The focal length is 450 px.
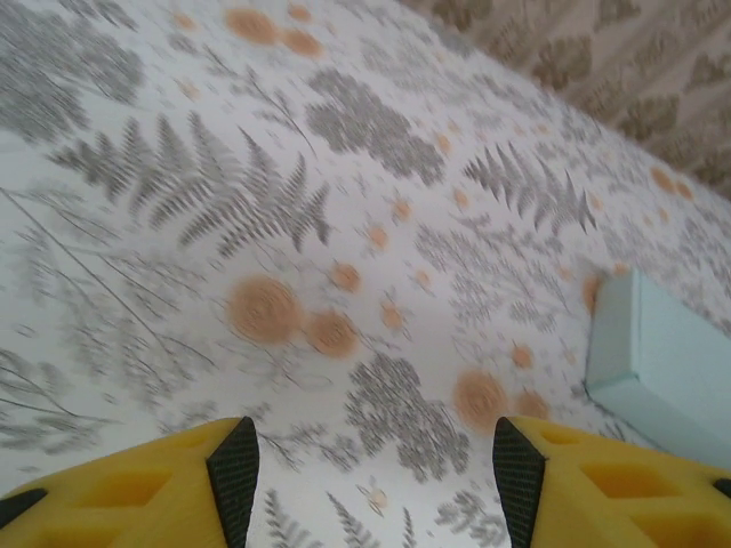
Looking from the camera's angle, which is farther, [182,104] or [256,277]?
[182,104]

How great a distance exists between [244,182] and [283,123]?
0.063 m

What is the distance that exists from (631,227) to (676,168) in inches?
9.37

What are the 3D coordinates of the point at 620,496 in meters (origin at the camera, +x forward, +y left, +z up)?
(0.070, -0.040, -0.035)

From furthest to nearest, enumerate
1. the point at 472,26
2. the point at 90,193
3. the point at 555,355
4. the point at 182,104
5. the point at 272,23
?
the point at 472,26
the point at 272,23
the point at 555,355
the point at 182,104
the point at 90,193

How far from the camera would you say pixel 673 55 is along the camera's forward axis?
1.612ft

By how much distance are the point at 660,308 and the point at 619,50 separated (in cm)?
32.5

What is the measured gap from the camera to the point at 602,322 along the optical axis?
1.147ft

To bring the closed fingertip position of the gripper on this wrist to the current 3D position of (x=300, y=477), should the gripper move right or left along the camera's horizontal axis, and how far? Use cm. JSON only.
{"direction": "left", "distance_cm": 3.5}

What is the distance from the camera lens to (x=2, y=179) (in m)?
0.219

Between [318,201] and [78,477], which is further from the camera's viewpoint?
[318,201]

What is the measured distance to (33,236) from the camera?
213mm

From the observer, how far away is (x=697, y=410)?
0.303 metres

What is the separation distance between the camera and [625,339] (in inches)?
12.41

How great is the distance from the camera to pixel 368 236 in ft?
0.994

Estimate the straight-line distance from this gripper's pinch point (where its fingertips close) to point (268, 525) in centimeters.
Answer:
14.3

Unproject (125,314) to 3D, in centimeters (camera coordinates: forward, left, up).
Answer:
(21.5, 11.9, -1.9)

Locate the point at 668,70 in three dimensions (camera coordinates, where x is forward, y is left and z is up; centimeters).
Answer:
(50.5, -34.3, 23.5)

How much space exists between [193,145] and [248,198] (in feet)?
0.156

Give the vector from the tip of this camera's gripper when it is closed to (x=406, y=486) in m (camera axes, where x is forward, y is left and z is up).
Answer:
(0.143, -0.018, -0.079)

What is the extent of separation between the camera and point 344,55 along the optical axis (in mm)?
381

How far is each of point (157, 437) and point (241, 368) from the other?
49mm

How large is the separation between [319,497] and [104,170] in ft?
0.681

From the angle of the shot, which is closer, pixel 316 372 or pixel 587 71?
pixel 316 372

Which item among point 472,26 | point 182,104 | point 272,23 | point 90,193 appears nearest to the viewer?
point 90,193

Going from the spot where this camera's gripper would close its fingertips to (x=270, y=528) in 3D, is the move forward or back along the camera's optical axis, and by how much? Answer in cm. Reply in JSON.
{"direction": "forward", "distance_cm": 10.8}

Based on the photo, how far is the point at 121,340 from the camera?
210 millimetres
